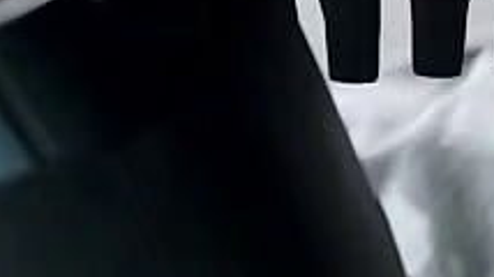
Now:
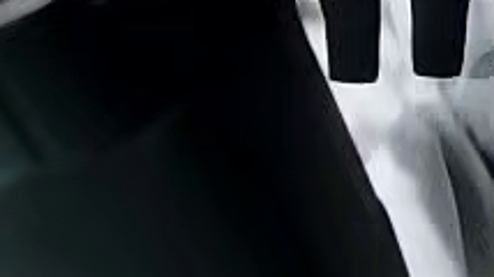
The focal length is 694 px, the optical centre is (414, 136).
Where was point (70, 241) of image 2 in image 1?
on the gripper
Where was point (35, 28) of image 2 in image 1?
on the gripper
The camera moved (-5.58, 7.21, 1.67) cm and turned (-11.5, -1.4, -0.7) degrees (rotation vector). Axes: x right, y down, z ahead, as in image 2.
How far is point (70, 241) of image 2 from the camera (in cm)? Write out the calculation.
In image 1: it moves with the camera, so can't triangulate
Estimated depth ≈ 4.2 cm
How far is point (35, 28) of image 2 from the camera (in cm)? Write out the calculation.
In image 1: it moves with the camera, so can't triangulate
Estimated depth ≈ 3.6 cm
